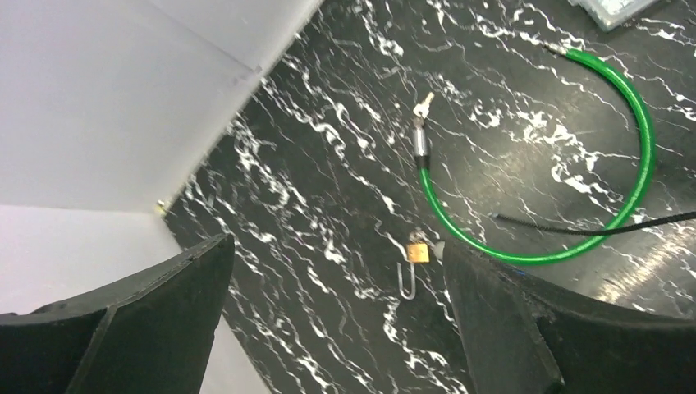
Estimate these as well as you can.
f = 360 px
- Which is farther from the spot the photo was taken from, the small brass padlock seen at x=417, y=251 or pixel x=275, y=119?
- Pixel x=275, y=119
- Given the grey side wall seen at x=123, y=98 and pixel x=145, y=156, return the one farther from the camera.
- Pixel x=145, y=156
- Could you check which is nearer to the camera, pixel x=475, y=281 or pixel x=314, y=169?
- Pixel x=475, y=281
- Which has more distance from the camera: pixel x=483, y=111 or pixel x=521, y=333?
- Pixel x=483, y=111
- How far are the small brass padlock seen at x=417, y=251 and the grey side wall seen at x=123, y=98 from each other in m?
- Approx. 0.520 m
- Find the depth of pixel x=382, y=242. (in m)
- Approx. 0.551 m
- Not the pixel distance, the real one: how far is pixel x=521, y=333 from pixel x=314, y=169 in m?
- Approx. 0.546 m
